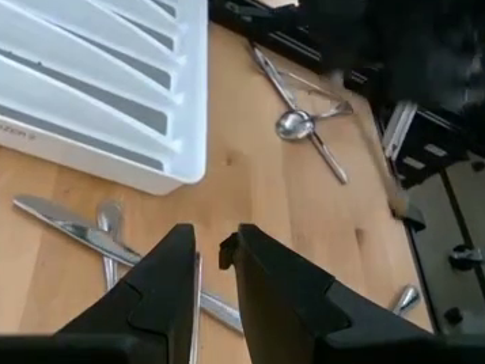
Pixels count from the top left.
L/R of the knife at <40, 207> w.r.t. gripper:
left
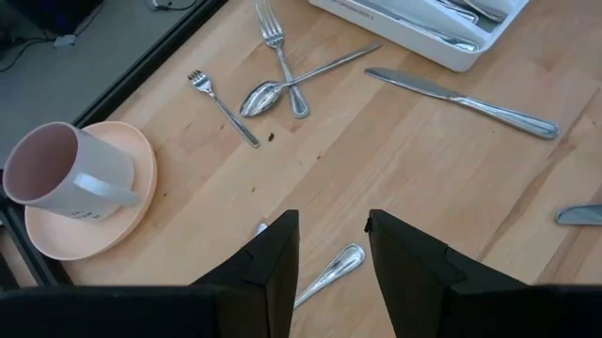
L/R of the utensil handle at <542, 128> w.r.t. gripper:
right
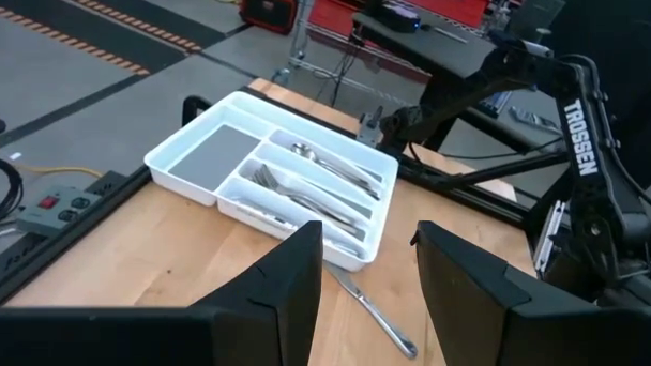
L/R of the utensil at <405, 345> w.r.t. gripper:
right
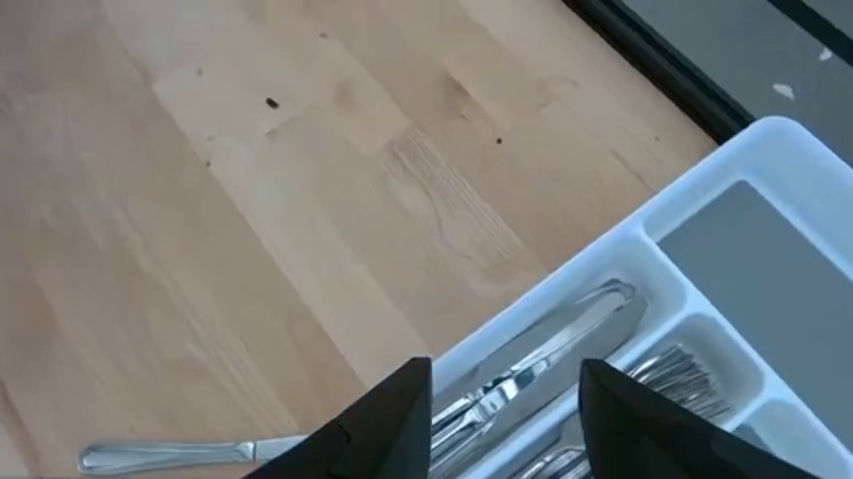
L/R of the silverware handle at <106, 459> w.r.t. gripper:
left
